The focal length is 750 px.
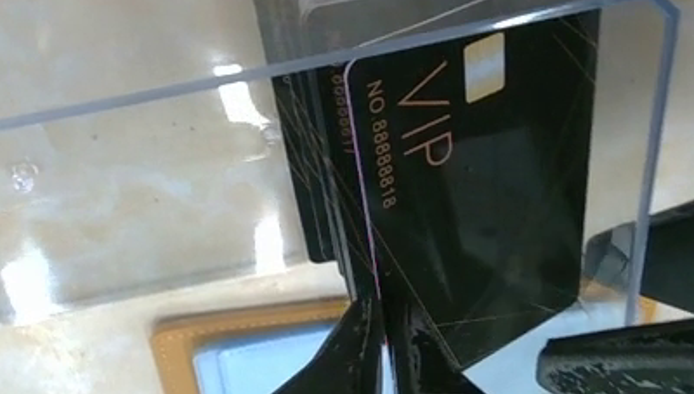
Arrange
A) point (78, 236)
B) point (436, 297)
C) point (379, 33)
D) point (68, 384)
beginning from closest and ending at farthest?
point (379, 33)
point (436, 297)
point (78, 236)
point (68, 384)

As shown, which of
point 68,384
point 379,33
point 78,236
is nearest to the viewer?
point 379,33

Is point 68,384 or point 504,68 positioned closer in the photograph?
point 504,68

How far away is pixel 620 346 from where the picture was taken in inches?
5.30

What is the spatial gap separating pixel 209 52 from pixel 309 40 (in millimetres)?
50

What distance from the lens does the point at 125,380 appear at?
0.232 meters

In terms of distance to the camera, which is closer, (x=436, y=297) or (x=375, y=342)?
(x=375, y=342)

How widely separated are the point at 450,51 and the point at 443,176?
0.98 inches

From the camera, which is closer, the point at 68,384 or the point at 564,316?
the point at 564,316

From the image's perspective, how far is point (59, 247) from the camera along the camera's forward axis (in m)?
0.199

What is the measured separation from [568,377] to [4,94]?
0.137 m

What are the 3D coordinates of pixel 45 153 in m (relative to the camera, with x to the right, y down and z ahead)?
(-0.072, -0.010, 0.183)

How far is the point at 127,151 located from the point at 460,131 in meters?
0.087

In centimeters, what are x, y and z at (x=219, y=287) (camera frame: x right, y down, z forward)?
(-3.6, 2.6, 21.5)

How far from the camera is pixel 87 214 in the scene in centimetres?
19.5

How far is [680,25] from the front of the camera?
0.186 m

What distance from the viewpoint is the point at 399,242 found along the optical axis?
0.488ft

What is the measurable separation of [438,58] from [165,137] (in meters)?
0.081

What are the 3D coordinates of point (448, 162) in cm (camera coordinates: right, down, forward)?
(1.9, -0.6, 14.2)

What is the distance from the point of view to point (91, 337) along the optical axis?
0.719 feet

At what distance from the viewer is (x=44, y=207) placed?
191 millimetres

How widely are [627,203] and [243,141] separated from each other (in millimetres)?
113

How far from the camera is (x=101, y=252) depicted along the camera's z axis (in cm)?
20.2
